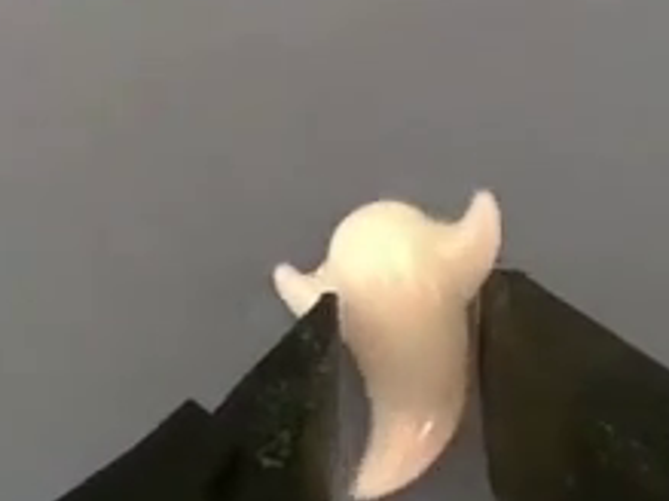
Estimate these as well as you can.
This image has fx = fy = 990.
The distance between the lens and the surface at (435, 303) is 12.1 cm.
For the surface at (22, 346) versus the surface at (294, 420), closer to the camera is the surface at (294, 420).
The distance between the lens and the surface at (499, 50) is 12.7 cm.
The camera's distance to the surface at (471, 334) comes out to 12.3 cm.
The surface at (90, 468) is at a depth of 11.7 cm.
